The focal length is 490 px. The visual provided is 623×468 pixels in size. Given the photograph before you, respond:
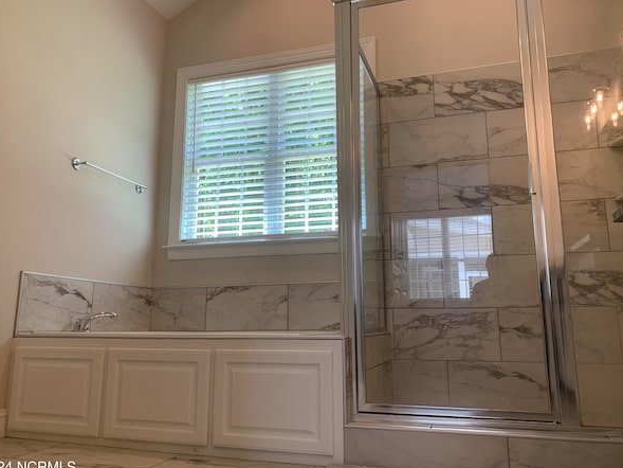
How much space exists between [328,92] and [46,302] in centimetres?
214

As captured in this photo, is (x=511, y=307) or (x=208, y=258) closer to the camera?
(x=511, y=307)

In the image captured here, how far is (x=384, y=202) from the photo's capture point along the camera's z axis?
2873 millimetres

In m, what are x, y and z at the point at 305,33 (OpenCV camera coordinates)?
(-0.04, -1.40, 3.41)

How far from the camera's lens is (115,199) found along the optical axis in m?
3.12

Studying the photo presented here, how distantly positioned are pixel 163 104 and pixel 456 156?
7.15 feet

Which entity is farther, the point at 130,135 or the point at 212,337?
the point at 130,135

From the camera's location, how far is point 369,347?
2277 millimetres

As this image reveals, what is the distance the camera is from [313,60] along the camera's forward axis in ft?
11.0

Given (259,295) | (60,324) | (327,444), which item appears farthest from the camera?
(259,295)

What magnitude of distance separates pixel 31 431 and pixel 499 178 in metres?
2.76

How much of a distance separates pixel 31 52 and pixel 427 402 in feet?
9.05

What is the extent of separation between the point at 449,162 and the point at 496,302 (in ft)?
2.82

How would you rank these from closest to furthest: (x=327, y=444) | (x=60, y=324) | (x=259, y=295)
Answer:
(x=327, y=444) → (x=60, y=324) → (x=259, y=295)

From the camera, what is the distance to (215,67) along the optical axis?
3570mm

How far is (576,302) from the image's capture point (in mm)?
2227

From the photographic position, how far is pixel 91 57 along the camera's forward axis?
2985 mm

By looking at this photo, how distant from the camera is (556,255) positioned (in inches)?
76.6

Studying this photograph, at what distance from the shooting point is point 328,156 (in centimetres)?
324

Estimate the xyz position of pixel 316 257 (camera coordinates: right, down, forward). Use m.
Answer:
(0.03, 0.15, 3.10)

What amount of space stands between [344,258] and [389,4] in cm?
147

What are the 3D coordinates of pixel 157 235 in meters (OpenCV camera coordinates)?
(-1.11, 0.01, 3.49)
